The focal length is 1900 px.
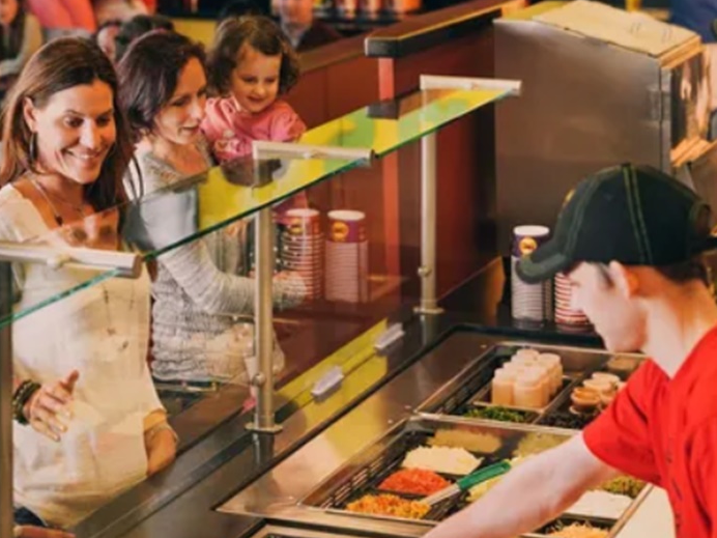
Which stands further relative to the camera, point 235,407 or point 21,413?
point 235,407

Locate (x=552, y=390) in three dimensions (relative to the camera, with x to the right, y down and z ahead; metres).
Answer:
(0.45, 0.28, 4.44)

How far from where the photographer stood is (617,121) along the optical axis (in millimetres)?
5482

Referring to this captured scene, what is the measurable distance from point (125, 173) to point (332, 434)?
0.69 metres

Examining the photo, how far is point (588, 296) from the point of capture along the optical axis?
243 cm

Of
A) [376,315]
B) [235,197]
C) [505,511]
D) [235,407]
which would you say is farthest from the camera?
[376,315]

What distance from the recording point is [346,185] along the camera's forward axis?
456cm

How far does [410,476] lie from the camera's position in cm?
386

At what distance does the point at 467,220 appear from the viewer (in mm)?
5553

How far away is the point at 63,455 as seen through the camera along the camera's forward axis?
3.27 metres

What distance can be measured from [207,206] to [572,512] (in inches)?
41.0

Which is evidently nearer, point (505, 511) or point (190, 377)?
point (505, 511)

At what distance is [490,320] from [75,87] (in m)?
1.69

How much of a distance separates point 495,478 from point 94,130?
108cm

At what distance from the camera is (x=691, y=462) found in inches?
92.1

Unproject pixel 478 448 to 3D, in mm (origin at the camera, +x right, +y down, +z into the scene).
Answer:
(258, 387, 4109)

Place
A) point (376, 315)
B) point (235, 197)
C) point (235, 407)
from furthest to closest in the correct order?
point (376, 315)
point (235, 407)
point (235, 197)

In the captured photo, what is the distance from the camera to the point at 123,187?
12.3ft

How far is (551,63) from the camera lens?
18.2 feet

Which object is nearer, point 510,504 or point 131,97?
point 510,504

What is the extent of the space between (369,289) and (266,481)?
3.75 ft

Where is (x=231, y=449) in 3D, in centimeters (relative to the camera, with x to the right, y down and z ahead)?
(-25, 36, 380)

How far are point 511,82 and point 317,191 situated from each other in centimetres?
63
